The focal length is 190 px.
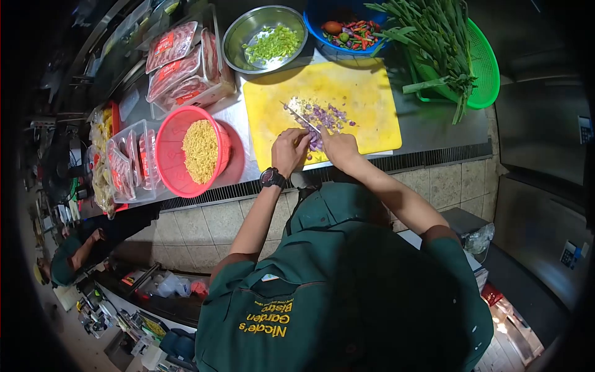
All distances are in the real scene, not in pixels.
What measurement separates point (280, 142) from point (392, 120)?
339mm

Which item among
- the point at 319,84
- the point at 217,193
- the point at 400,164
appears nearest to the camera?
the point at 319,84

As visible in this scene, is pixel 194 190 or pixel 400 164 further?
pixel 400 164

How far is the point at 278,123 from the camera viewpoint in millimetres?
533

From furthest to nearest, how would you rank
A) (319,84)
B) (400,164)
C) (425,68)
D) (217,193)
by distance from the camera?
(217,193), (400,164), (319,84), (425,68)

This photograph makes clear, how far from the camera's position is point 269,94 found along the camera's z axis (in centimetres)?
51.4

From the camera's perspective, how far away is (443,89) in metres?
0.374

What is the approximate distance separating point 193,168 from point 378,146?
1.897 ft

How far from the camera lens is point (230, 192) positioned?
1458 millimetres

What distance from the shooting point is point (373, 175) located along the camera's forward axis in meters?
0.386

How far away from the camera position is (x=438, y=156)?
4.202ft

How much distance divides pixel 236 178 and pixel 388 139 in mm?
490

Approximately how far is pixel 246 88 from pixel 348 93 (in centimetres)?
31.0

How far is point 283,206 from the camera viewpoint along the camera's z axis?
1.423 m

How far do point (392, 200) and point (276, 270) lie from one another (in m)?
0.253

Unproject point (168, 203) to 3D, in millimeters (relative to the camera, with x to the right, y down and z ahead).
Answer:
(-1341, 168, 1452)

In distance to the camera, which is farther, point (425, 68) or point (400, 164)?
point (400, 164)

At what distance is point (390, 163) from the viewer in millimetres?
1309

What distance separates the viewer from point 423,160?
4.234 ft

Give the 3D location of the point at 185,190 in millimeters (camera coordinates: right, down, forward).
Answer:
(-379, 15, 500)

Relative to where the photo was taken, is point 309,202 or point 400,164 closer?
point 309,202

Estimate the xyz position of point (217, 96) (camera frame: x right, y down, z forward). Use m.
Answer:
(-0.281, -0.277, 0.493)

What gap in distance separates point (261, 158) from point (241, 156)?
70mm
